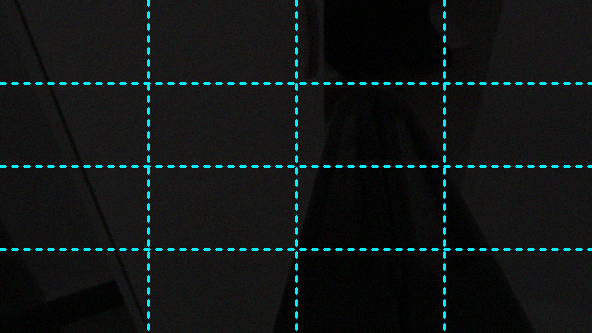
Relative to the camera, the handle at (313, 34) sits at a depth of 44.4 cm.
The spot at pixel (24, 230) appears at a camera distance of 78.0 cm.
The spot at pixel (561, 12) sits 50.0 cm from the camera.
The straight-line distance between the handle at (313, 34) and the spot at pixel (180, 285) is 30.8 cm.
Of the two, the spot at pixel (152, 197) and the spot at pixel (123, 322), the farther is the spot at pixel (123, 322).
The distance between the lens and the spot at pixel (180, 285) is 59.1 cm.
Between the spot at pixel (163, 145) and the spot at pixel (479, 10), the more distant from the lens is the spot at pixel (479, 10).
